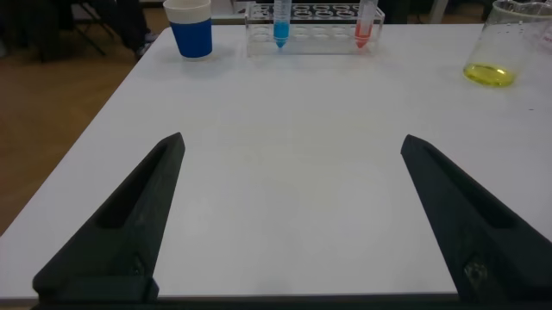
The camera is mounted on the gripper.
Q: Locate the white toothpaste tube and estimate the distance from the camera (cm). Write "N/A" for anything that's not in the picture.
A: N/A
Q: Find the depth of the blue tube. Write "N/A" for anything that's not in the picture.
A: Approximately 47.3cm.
